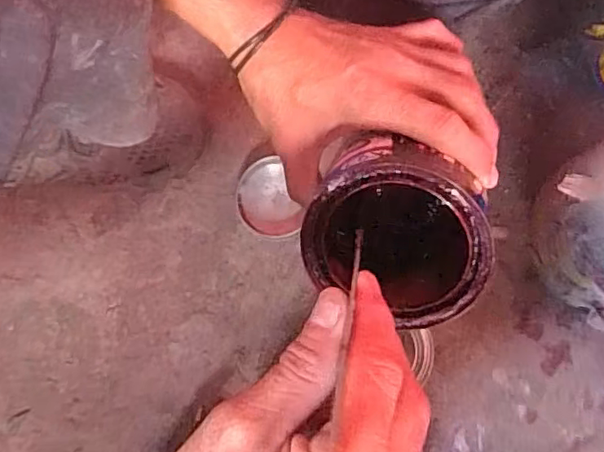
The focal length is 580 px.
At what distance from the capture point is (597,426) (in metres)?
0.498

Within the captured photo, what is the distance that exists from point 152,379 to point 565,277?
0.361 meters

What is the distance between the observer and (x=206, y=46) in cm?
57.7

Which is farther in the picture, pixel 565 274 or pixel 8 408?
pixel 8 408

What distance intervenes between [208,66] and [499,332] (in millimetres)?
372

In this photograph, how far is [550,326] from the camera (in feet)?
1.677

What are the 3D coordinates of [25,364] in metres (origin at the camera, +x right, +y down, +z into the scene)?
(-0.241, 0.118, 0.544)

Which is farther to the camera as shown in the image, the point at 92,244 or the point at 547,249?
the point at 92,244

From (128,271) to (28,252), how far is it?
93 millimetres

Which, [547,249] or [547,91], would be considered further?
[547,91]

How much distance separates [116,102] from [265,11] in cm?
10.0

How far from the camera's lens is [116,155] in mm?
512

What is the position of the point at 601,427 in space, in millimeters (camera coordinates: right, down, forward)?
(253, 168, 498)

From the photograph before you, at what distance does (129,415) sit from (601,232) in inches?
16.17

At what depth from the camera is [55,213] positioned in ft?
1.827

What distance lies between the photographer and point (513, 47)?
53.4 centimetres

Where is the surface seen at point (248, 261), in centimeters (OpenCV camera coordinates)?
(-4.8, 3.0, 54.2)

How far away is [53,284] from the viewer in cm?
55.2

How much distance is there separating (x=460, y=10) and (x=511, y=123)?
152 mm

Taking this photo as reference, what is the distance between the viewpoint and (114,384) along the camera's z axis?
539mm

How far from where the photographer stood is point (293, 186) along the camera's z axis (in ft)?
1.214
